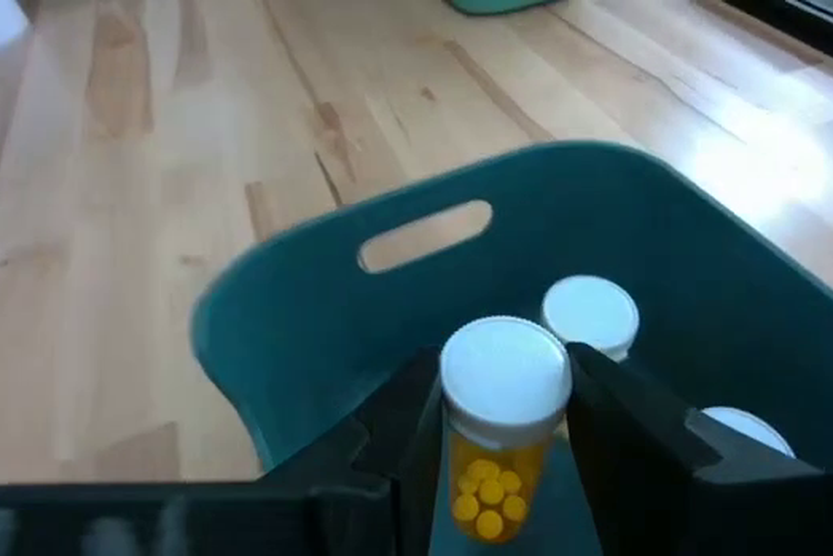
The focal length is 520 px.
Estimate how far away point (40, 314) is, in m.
0.24
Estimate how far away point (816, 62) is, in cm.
35.2
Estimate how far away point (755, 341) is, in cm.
15.0
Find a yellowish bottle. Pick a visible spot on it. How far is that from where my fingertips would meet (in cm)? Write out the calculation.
Where the fingertips would meet: at (514, 370), depth ≈ 10.9 cm
Yellowish bottle: at (507, 381), depth ≈ 9.7 cm
Ahead = object depth − fingertip depth = 9.7 − 10.9 = -1.2 cm
Right of the fingertips ≈ -0.2 cm
Down from the fingertips ≈ 0.0 cm
Total distance = √(ahead² + right² + down²) = √((-1.2)² + (-0.2)² + 0.0²) = 1.2 cm
